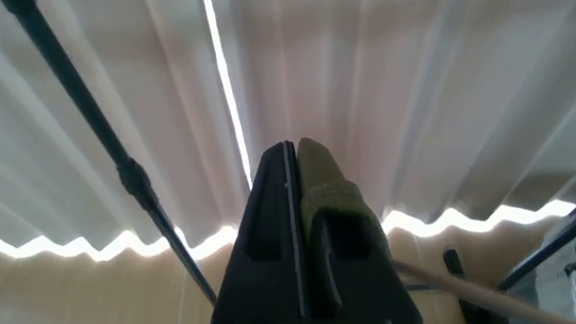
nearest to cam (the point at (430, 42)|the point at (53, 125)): The point at (430, 42).
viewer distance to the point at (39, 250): 125 cm.
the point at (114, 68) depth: 61 cm.
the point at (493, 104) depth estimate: 73 cm.
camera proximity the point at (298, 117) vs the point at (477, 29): The point at (477, 29).
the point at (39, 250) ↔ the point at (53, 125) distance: 79 cm.
